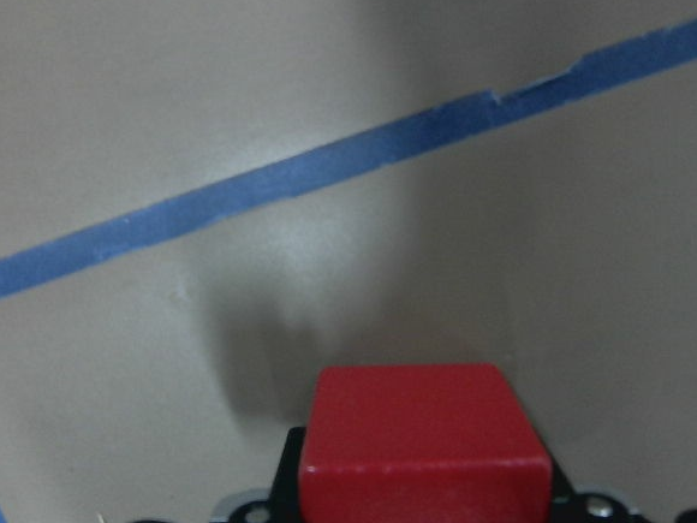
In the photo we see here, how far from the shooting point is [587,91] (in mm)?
141

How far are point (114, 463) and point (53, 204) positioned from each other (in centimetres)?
8.1

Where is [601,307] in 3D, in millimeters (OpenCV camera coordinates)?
(72, 13, 156)

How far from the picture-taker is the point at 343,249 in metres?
0.156

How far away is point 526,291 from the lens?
0.156 m

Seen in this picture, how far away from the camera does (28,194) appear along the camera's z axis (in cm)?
15.5

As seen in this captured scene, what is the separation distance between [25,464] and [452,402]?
135 mm

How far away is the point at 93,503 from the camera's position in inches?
7.13

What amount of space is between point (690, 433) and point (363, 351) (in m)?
0.102

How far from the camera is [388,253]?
15.5cm

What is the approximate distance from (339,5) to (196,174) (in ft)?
0.188

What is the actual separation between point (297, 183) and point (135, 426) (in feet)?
0.294

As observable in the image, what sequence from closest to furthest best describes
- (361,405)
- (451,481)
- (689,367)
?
1. (451,481)
2. (361,405)
3. (689,367)

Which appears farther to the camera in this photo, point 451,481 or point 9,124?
point 9,124

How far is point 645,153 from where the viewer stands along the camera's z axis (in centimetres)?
14.4

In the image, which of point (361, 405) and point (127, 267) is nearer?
point (361, 405)

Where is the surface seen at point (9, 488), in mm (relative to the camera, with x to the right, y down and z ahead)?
(-106, 71, 181)

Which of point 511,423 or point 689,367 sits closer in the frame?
point 511,423

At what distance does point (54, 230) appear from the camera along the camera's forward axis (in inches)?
6.22

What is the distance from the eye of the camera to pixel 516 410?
0.435 feet

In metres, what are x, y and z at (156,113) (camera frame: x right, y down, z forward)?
(-0.050, -0.038, 0.148)

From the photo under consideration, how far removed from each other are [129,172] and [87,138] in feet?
0.044

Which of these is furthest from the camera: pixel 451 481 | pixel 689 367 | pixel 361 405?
pixel 689 367
